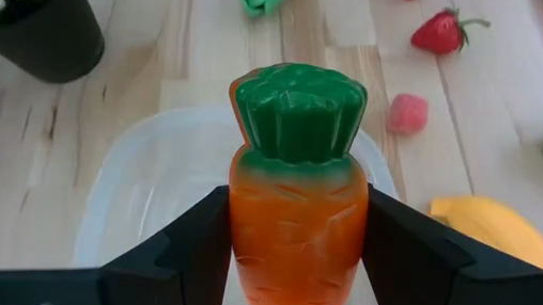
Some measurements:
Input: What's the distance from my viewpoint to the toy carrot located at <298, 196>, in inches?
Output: 3.2 in.
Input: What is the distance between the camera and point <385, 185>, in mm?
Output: Approximately 194 mm.
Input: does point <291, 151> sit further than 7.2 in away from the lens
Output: No.
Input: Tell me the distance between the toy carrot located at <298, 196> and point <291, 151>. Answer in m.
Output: Roughly 0.011 m in a straight line.
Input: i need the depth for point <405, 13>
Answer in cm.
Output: Looks like 29.6 cm.
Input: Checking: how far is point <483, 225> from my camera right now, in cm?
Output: 20.4 cm from the camera.
